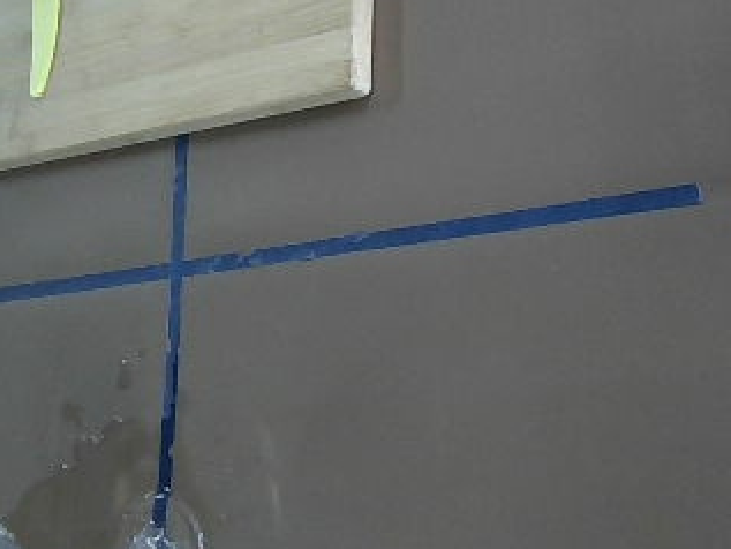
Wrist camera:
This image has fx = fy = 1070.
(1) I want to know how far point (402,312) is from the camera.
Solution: Looks like 55.7 centimeters.
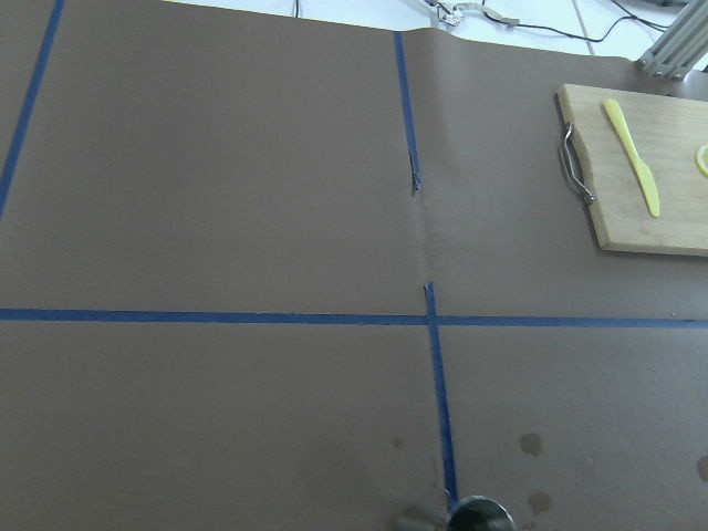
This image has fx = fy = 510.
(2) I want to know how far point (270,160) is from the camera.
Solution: Looks like 54.3 centimeters.
